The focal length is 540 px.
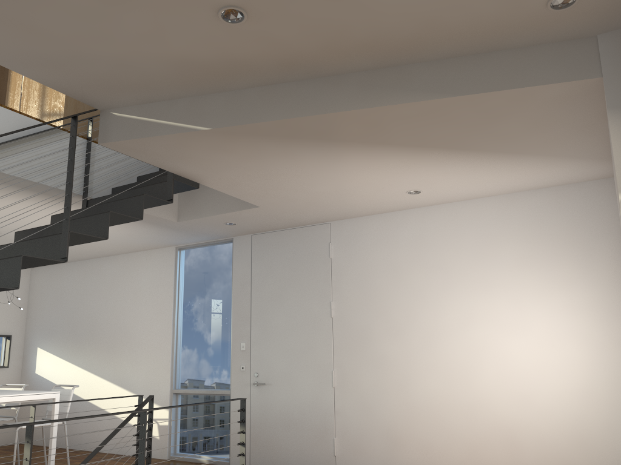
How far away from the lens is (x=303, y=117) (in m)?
2.76

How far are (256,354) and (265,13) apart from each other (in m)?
3.47

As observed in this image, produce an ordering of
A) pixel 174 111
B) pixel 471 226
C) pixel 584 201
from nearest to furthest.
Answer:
1. pixel 174 111
2. pixel 584 201
3. pixel 471 226

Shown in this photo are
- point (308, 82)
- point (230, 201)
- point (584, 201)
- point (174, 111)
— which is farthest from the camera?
point (230, 201)

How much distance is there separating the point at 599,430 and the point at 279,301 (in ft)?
8.99

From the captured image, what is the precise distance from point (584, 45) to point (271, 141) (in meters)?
1.63

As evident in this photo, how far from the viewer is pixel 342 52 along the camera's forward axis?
8.36ft

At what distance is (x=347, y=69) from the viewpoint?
270 centimetres

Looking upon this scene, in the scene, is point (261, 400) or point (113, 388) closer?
point (261, 400)

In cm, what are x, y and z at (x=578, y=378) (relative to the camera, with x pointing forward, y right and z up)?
(369, 184, -90)

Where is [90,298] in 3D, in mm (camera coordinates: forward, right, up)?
(6414, -2623, -617)

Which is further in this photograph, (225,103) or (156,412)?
(156,412)

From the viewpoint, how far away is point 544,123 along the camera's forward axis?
2877 mm

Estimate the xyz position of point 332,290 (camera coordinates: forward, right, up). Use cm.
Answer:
(477, 19, -39)

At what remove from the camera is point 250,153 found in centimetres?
324

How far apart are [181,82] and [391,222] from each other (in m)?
2.34

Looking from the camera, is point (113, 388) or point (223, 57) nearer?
point (223, 57)

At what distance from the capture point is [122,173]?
14.3 feet

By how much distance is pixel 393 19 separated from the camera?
2305mm

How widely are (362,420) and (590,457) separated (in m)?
1.67

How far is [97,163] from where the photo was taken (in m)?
4.16

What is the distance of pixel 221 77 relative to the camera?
275 centimetres

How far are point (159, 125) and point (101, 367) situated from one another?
13.3 feet
